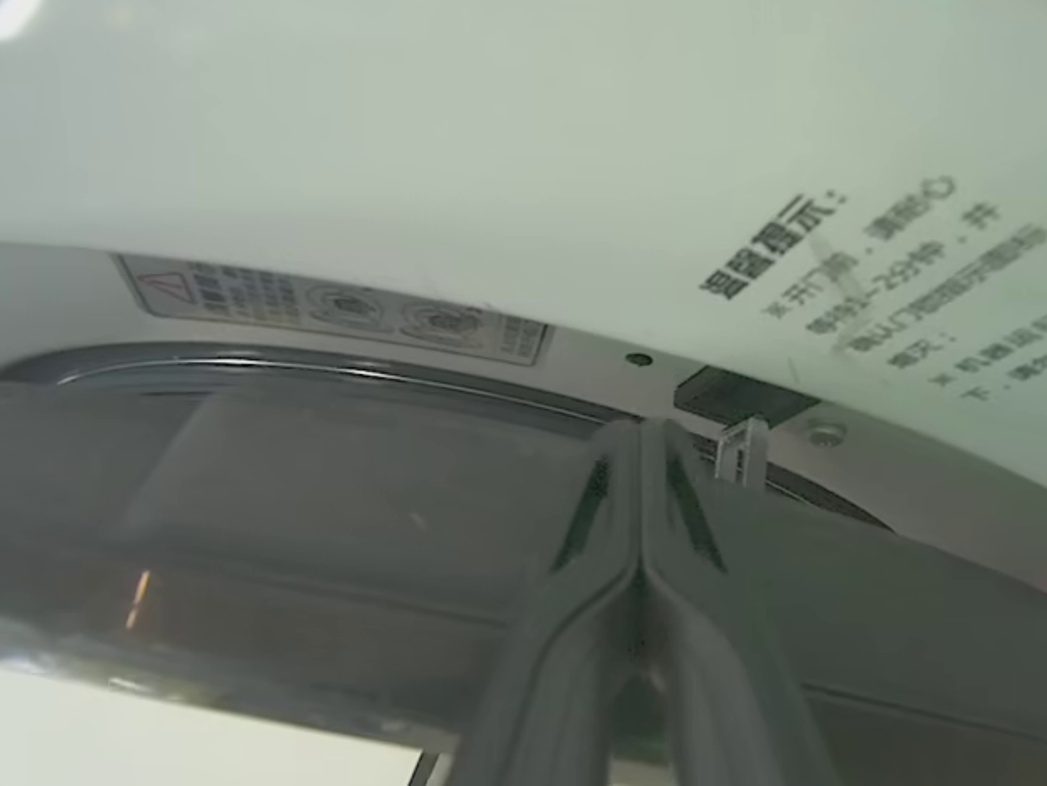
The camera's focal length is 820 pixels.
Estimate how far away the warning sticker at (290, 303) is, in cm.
15.1
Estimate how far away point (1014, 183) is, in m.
0.076
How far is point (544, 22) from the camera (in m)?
0.068
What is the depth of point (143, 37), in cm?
7.6
